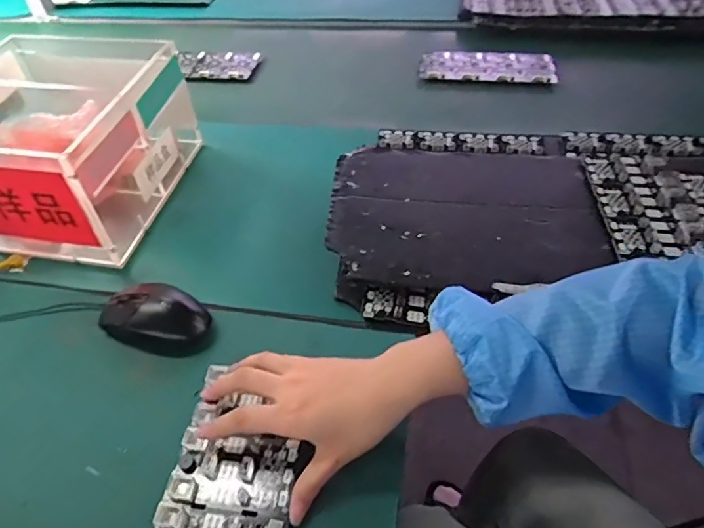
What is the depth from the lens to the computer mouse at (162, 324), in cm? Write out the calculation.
Edge pixels: (105, 304), (208, 340)
Real size parallel to the image plane ≈ 10.9 cm
Size in pixels = √((208 − 105)² + (340 − 304)²) = 109 px
Focal length ≈ 530 px
Depth = focal length × real size ÷ size in pixels = 530 × 10.9 ÷ 109 = 53.0 cm
